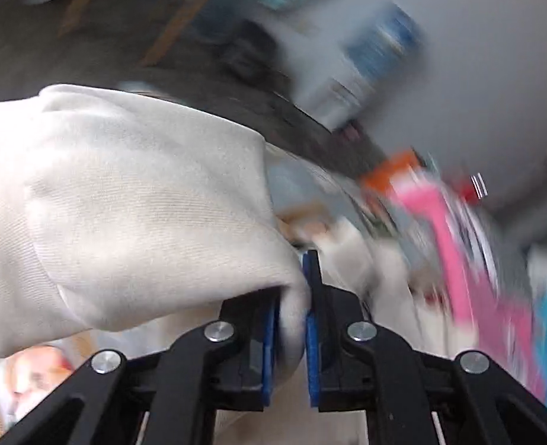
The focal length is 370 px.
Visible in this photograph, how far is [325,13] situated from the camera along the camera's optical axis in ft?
5.370

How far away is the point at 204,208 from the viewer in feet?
0.322

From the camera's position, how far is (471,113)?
206.9 cm

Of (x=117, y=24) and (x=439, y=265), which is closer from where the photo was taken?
(x=439, y=265)

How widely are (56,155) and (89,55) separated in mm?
1213

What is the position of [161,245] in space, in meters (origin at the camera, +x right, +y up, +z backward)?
(-0.029, -0.006, -0.092)

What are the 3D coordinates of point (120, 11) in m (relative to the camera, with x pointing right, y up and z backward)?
(-0.659, 0.851, -1.235)

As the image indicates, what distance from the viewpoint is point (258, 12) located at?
5.336ft

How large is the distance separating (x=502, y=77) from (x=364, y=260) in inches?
83.01

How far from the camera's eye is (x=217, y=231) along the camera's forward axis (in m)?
0.096

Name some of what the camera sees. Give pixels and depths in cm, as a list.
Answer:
- sleeve (99, 204): 9.3 cm

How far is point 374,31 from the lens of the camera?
163.7 cm

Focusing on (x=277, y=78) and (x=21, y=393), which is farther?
(x=277, y=78)

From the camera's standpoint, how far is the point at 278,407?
328mm

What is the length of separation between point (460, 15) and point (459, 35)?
0.123 meters

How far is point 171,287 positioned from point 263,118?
5.274ft

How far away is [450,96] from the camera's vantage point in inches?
78.42

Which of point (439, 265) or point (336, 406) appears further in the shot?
point (439, 265)
